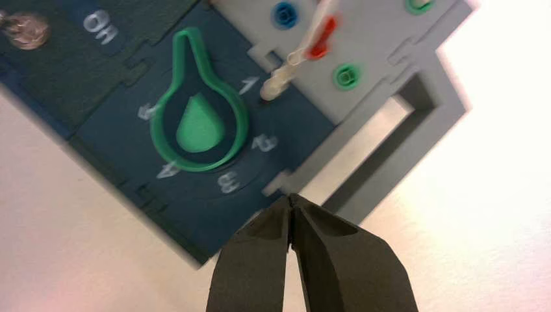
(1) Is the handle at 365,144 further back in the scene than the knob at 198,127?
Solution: yes
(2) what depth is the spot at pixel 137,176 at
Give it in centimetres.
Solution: About 14 centimetres from the camera.
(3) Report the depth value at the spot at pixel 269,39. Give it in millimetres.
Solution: 138 millimetres, roughly.
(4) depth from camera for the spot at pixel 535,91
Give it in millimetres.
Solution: That's 230 millimetres.
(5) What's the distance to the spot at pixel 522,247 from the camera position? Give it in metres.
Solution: 0.24 metres, roughly.
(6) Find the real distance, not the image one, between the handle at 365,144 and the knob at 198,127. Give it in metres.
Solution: They're about 0.14 metres apart.
